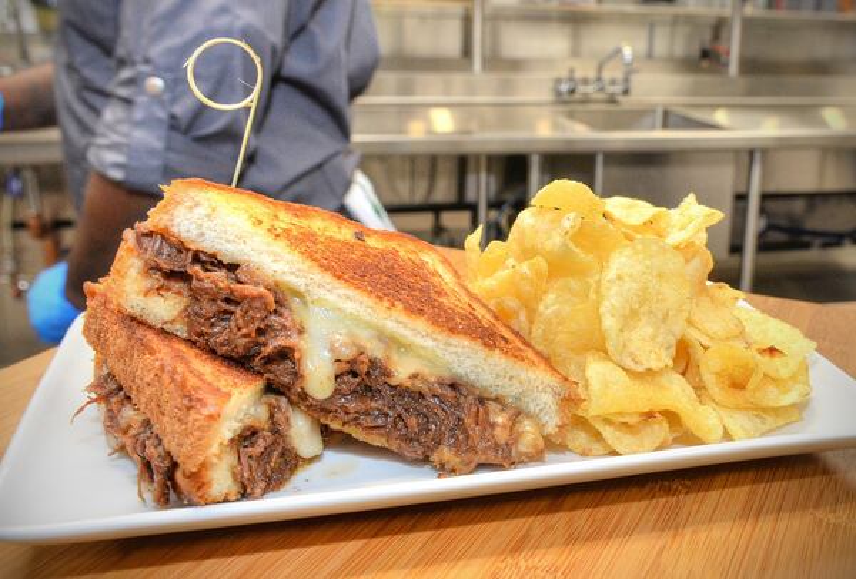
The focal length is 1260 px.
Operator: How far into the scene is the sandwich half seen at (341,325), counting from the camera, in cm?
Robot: About 39 cm.
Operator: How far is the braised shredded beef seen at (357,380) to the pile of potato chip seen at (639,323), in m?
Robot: Close to 0.09 m.
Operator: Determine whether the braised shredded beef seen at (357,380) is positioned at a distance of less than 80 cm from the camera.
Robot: yes
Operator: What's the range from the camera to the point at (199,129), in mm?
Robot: I'd estimate 535 mm.
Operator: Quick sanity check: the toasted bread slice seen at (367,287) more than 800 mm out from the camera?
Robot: no
